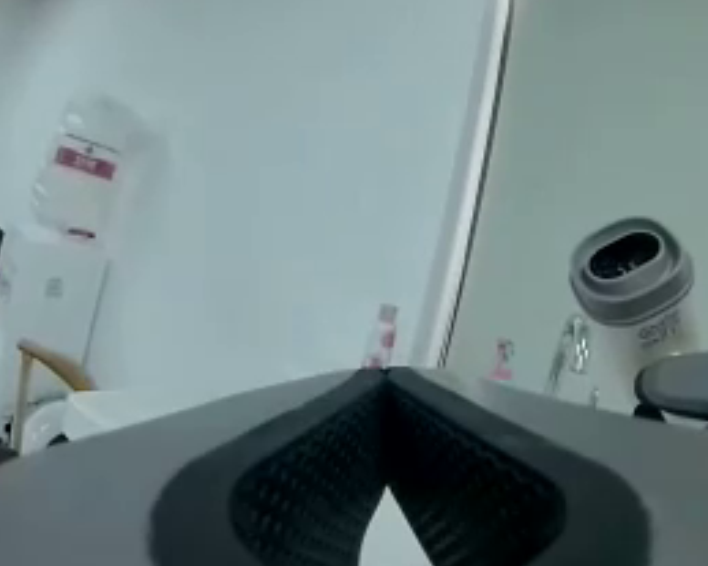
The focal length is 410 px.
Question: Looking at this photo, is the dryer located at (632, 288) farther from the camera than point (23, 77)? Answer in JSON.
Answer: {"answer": false}

